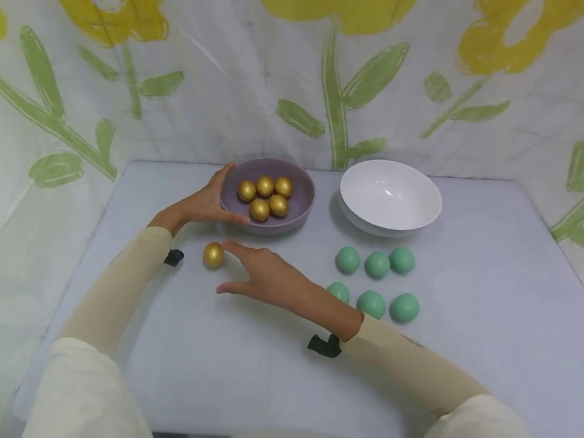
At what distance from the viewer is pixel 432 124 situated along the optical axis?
61.2cm

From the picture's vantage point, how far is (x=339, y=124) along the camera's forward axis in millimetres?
609

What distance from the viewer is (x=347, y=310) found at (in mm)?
408

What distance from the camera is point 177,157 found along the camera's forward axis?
68.7 cm

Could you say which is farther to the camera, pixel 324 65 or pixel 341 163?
pixel 341 163

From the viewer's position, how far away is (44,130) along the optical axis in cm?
42.6

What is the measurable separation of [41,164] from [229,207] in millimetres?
339

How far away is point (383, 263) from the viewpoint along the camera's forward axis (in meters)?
0.587

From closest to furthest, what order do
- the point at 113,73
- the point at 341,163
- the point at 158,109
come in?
the point at 113,73 < the point at 158,109 < the point at 341,163

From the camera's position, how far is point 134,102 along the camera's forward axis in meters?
0.534

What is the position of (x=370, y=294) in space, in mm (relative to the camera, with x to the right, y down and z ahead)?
(140, 151, 536)

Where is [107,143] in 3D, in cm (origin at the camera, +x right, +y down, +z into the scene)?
(-41.4, -19.0, 61.0)

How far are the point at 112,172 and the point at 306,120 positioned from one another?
1.503 ft

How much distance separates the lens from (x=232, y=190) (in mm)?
638

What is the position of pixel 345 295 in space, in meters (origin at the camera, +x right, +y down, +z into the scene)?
(0.095, 0.153, 0.534)

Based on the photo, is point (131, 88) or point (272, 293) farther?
point (131, 88)

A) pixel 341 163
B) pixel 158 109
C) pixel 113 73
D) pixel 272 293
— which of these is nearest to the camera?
pixel 272 293

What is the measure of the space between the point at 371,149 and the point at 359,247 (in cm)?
24.7

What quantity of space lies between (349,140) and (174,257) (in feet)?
1.507

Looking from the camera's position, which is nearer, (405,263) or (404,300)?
(404,300)

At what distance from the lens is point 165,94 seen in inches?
20.84

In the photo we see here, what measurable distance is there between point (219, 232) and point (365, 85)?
418mm

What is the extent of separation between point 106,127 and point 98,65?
0.513ft
